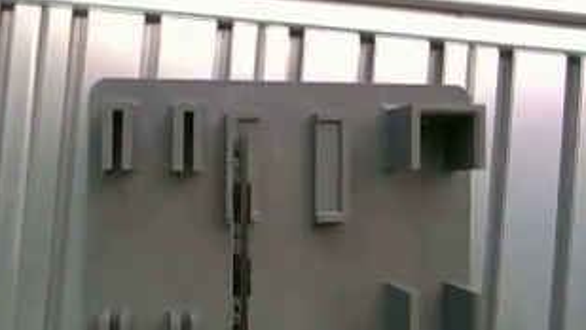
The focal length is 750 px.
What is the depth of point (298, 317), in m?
0.403
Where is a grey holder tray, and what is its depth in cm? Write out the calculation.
Location: (368, 310)
Opposite edges: (87, 287), (478, 294)
Size in the image = √((478 - 87)² + (294 - 287)²) = 391 px
Real size ≈ 20.0 cm
Distance from the camera = focal length · real size / size in the image = 750 · 20.0 / 391 = 38.4 cm
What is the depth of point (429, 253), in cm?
40.7
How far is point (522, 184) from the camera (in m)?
0.418
